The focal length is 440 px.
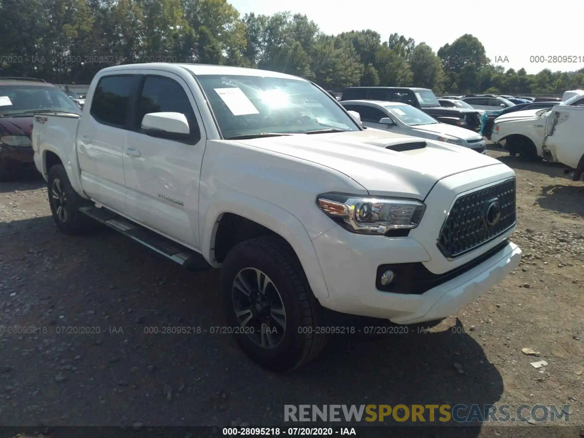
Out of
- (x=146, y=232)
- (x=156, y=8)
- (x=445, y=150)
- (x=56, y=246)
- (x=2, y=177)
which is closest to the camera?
(x=445, y=150)

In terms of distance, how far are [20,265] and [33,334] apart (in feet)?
5.01

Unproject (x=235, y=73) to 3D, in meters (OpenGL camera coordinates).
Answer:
(-0.47, 1.23, -3.69)

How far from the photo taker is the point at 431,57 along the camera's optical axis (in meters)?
75.4

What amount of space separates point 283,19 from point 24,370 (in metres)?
84.6

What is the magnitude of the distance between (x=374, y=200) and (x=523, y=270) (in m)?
3.07

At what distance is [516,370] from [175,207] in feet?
8.99

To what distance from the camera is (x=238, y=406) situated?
2648 mm

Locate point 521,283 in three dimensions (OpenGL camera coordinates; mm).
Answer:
(2245, -636, -4270)

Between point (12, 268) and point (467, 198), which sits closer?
point (467, 198)

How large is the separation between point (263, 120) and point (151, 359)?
1.94m

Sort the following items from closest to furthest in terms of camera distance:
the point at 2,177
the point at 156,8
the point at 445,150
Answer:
1. the point at 445,150
2. the point at 2,177
3. the point at 156,8

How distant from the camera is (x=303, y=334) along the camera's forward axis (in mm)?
2562

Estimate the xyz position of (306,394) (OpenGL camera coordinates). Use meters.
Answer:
(0.09, -1.11, -2.77)

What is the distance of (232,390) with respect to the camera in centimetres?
278

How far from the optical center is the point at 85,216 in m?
5.18

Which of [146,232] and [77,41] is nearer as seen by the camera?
[146,232]

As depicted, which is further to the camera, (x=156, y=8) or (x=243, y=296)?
(x=156, y=8)

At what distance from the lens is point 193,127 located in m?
3.22

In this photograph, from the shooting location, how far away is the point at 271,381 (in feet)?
9.38

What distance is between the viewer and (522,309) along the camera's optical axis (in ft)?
12.4

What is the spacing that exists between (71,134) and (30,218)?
2008 millimetres

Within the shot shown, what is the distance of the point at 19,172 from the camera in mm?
8586
